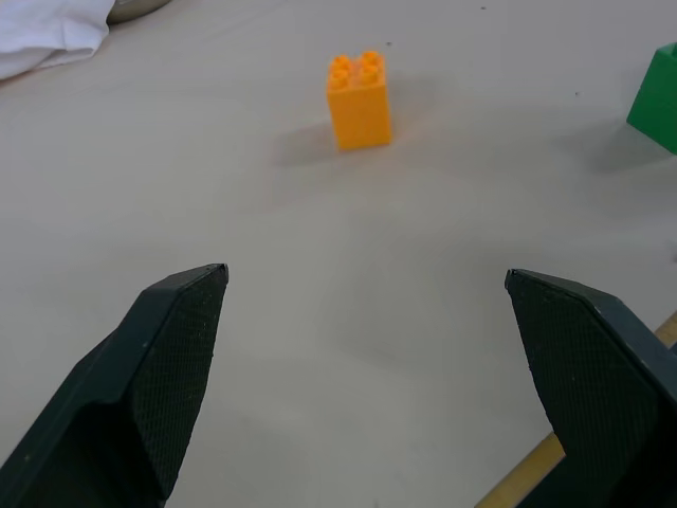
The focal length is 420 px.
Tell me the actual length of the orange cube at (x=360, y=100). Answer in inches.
roughly 2.0 inches
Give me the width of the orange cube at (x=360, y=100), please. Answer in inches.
roughly 1.3 inches
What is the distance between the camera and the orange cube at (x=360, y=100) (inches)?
roughly 8.8 inches
